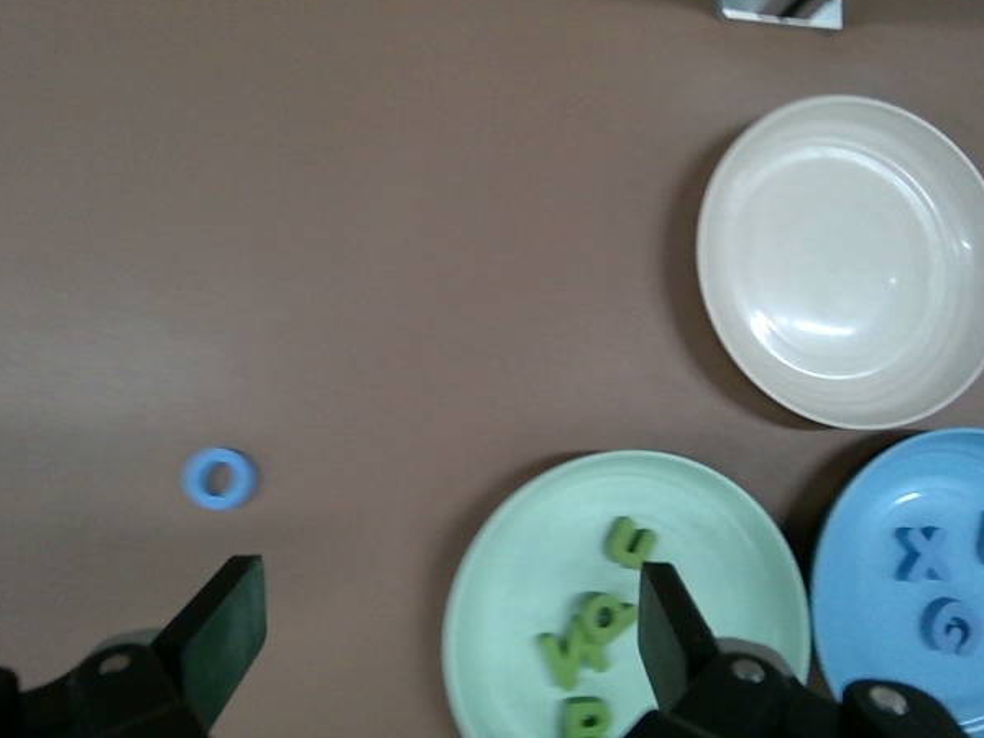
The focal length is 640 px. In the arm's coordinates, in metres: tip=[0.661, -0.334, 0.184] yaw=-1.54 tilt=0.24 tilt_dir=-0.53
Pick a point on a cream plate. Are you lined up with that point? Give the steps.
Cream plate: pixel (855, 252)
Going straight down, the gripper lands at: (431, 501)
Gap right in the picture ≈ 0.263 m
Gap up in the picture ≈ 0.143 m
Picture right, in the arm's axes = (cos(yaw), sin(yaw)) = (cos(-1.54), sin(-1.54)) = (0.031, -1.000)
Picture up, in the arm's axes = (-sin(yaw), cos(yaw)) = (1.000, 0.031)
Move = gap right * picture right + gap up * picture up = 0.263 * (0.031, -1.000) + 0.143 * (1.000, 0.031) = (0.151, -0.259) m
New position = tip + move = (0.661, -0.334) + (0.151, -0.259) = (0.812, -0.593) m
Distance to move = sqrt(0.151^2 + (-0.259)^2) = 0.300 m
Lined up (within 0.02 m)? 0.300 >= 0.02, so no
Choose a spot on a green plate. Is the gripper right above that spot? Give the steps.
Green plate: pixel (537, 558)
Going straight down, the gripper lands at: (431, 501)
Gap right in the picture ≈ 0.058 m
Gap up in the picture ≈ -0.033 m
Picture right, in the arm's axes = (cos(yaw), sin(yaw)) = (cos(-1.54), sin(-1.54)) = (0.031, -1.000)
Picture up, in the arm's axes = (-sin(yaw), cos(yaw)) = (1.000, 0.031)
Move = gap right * picture right + gap up * picture up = 0.058 * (0.031, -1.000) + (-0.033) * (1.000, 0.031) = (-0.031, -0.059) m
New position = tip + move = (0.661, -0.334) + (-0.031, -0.059) = (0.630, -0.393) m
Distance to move = sqrt((-0.031)^2 + (-0.059)^2) = 0.067 m
Lined up (within 0.02 m)? 0.067 >= 0.02, so no
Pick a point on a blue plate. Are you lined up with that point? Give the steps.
Blue plate: pixel (912, 566)
Going straight down, the gripper lands at: (431, 501)
Gap right in the picture ≈ 0.283 m
Gap up in the picture ≈ -0.047 m
Picture right, in the arm's axes = (cos(yaw), sin(yaw)) = (cos(-1.54), sin(-1.54)) = (0.031, -1.000)
Picture up, in the arm's axes = (-sin(yaw), cos(yaw)) = (1.000, 0.031)
Move = gap right * picture right + gap up * picture up = 0.283 * (0.031, -1.000) + (-0.047) * (1.000, 0.031) = (-0.038, -0.284) m
New position = tip + move = (0.661, -0.334) + (-0.038, -0.284) = (0.623, -0.618) m
Distance to move = sqrt((-0.038)^2 + (-0.284)^2) = 0.287 m
Lined up (within 0.02 m)? 0.287 >= 0.02, so no
